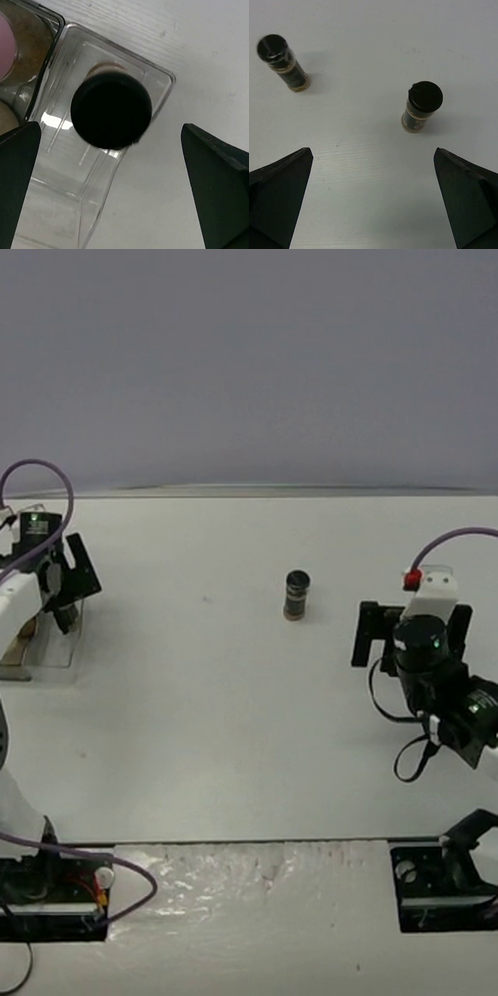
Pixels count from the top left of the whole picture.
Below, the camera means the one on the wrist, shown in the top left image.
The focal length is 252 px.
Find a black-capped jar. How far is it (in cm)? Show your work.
Position in the image: (110, 111)
Edges: (86, 142), (134, 78)
Span in the image = sqrt((134 - 86)**2 + (142 - 78)**2) = 80 px
True span ~ 3.8 cm
Distance from the camera = focal length * true span / span in the image = 252 * 3.8 / 80 = 12.0 cm
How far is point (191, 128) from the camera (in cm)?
13.1
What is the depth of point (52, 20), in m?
0.157
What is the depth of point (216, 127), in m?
0.242
